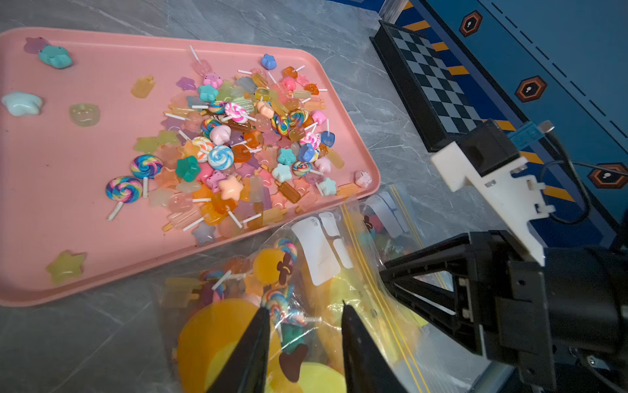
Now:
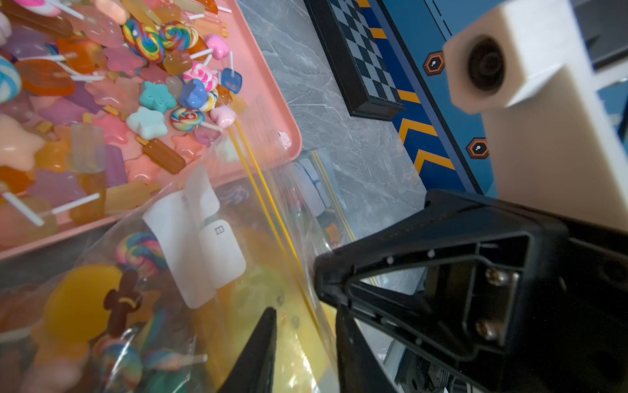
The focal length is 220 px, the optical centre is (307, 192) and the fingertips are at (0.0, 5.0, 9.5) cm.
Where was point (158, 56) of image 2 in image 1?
[287, 132]
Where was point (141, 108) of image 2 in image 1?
[279, 164]
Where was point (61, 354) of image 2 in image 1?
[253, 292]
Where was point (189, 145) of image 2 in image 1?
[302, 185]
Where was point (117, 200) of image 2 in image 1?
[268, 218]
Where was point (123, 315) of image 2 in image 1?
[285, 275]
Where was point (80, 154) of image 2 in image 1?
[253, 192]
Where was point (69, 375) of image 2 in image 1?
[256, 303]
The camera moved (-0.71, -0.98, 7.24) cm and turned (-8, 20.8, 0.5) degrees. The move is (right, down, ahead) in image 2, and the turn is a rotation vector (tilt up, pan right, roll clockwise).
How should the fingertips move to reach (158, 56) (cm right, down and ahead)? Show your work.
Match in image 1: (287, 132)
Lens distortion: small
Corrected for the turn = (287, 132) rotated by (8, -20.8, -0.5) degrees = (195, 89)
Disparity in x = 195 − 158 = 37 px
Pixels from centre = 195 − 307 = -112 px
Depth = (focal length × move right − pixels from centre × move ahead) / disparity = (220 × (-0.71) − (-112) × 7.24) / 37 = (-156.2 − (-810.88)) / 37 = 654.68 / 37 = 17.7 cm
Right of the camera ≈ -12.0 cm
Down from the camera ≈ -10.2 cm
From the fingertips = (right, down, depth) − fingertips = (-12.0, -10.2, 17.7) − (0.0, 5.0, 9.5) = (-12.0, -15.2, 8.2) cm
Between the fingers? no
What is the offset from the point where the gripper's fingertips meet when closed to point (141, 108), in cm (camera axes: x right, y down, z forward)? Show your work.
Match in image 1: (279, 164)
Lens distortion: small
Corrected for the turn = (279, 164) rotated by (8, -20.8, -0.5) degrees = (187, 127)
Disparity in x = 187 − 141 = 46 px
Pixels from centre = 187 − 307 = -120 px
Depth = (focal length × move right − pixels from centre × move ahead) / disparity = (220 × (-0.71) − (-120) × 7.24) / 46 = (-156.2 − (-868.8)) / 46 = 712.6 / 46 = 15.5 cm
Right of the camera ≈ -11.6 cm
Down from the camera ≈ -5.5 cm
From the fingertips = (right, down, depth) − fingertips = (-11.6, -5.5, 15.5) − (0.0, 5.0, 9.5) = (-11.6, -10.5, 6.0) cm
Between the fingers? no
